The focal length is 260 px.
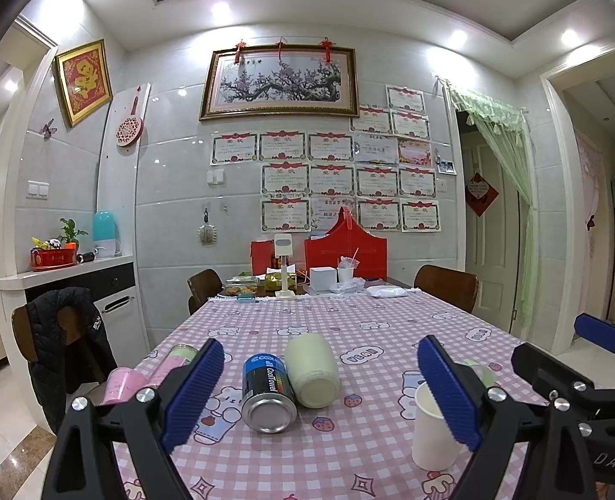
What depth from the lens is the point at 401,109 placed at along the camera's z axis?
1453mm

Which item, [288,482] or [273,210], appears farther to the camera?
[273,210]

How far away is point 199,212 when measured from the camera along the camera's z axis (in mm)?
1413

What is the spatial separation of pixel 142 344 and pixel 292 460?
1.576 m

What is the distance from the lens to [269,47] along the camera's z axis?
135.7cm

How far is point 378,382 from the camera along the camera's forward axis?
36.7 centimetres

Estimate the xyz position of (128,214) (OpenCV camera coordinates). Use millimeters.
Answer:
(-1119, -241, 1355)

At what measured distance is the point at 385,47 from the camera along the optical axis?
1.418 m

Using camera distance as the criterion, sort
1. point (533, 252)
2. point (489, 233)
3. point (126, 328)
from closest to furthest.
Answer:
1. point (126, 328)
2. point (533, 252)
3. point (489, 233)

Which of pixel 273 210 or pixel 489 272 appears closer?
pixel 273 210

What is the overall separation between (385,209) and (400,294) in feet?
2.372

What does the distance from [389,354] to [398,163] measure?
51.44 inches

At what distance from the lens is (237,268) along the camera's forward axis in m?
1.445

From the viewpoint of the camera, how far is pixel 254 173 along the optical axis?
1.423m

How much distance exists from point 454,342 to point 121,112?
215.5 cm

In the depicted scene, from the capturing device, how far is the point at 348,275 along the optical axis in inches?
42.79

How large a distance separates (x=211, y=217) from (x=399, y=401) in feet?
4.468

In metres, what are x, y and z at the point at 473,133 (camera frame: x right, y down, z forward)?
(1.572, -1.162, 1.985)

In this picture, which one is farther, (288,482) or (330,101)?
(330,101)

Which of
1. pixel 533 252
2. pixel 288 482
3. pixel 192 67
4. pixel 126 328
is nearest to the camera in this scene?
pixel 288 482

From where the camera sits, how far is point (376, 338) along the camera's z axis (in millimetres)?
551

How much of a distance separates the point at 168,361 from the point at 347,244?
1047 mm

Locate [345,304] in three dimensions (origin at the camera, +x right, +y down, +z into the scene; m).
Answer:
(0.126, 0.178, 0.850)
